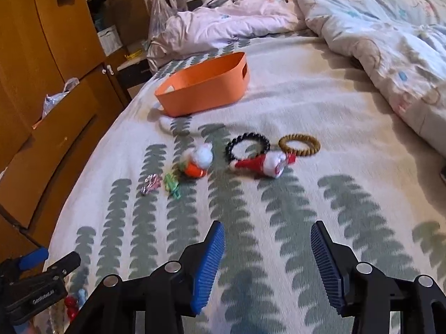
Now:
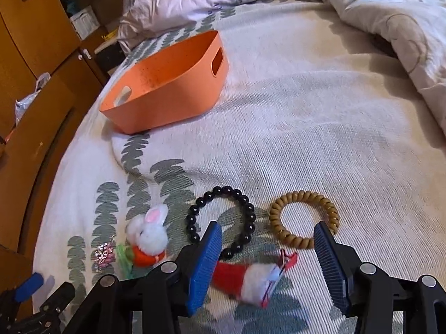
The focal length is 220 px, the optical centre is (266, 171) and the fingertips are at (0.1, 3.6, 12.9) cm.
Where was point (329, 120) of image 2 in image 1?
[315, 101]
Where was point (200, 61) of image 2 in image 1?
[236, 67]
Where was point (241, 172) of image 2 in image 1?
[261, 125]
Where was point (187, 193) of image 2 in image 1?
[225, 139]
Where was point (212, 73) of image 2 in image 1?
[241, 77]
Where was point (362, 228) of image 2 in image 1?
[334, 151]
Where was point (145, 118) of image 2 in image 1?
[189, 104]
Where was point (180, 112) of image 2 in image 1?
[218, 100]
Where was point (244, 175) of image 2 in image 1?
[263, 126]
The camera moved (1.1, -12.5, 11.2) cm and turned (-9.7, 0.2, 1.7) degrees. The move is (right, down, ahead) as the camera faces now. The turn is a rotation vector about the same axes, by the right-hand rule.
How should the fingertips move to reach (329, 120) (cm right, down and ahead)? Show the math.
In image 1: (315, 101)
Lens distortion: too large to triangulate
Estimated depth ≈ 21.1 cm
Right of the camera ≈ 6.4 cm
Down from the camera ≈ -5.2 cm
Offset = (right, down, depth) - fingertips = (6.4, -5.2, 21.1) - (0.1, 3.6, 12.9) = (6.3, -8.8, 8.2) cm
Would closing now pinch that exact spot? no
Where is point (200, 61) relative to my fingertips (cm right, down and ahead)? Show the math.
In image 1: (236, 67)
Lens distortion: too large to triangulate
Estimated depth ≈ 21.4 cm
Right of the camera ≈ -7.3 cm
Down from the camera ≈ -12.3 cm
Offset = (right, down, depth) - fingertips = (-7.3, -12.3, 21.4) - (0.1, 3.6, 12.9) = (-7.4, -15.9, 8.5) cm
Would closing now pinch that exact spot? no
